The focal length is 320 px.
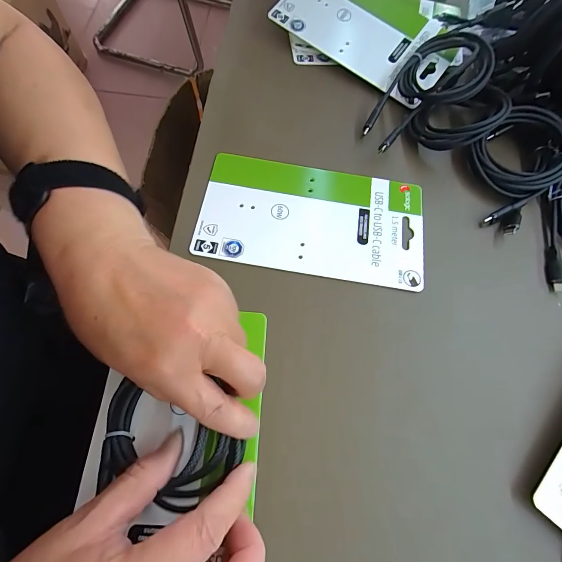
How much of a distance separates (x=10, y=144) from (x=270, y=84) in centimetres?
24.4

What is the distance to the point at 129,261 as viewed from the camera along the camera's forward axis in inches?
6.72

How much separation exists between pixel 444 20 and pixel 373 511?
1.513ft

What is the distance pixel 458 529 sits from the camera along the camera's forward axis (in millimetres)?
204

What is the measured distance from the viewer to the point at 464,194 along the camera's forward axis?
11.29 inches

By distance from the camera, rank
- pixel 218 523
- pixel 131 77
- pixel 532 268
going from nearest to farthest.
1. pixel 218 523
2. pixel 532 268
3. pixel 131 77

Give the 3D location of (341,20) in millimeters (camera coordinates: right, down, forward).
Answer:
(63, -270, 334)

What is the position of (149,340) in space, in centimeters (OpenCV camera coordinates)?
(-6.2, 2.9, 15.3)

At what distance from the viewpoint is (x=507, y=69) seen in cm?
32.8

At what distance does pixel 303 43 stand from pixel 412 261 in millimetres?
253

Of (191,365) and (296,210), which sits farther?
(296,210)

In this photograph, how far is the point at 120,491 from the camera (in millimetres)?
159

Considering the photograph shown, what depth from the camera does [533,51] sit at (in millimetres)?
289

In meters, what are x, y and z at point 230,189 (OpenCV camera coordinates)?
(-0.043, -0.076, 0.269)

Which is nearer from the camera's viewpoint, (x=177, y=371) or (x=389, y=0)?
(x=177, y=371)

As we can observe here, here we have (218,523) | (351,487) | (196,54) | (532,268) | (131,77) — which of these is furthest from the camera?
(131,77)

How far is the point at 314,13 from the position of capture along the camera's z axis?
33.3 centimetres

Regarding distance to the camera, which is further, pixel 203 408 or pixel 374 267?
pixel 374 267

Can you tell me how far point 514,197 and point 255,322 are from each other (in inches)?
9.50

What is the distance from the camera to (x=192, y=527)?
147mm

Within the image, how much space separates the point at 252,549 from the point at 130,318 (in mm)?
126

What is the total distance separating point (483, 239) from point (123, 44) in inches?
62.80

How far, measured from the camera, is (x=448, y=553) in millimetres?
200
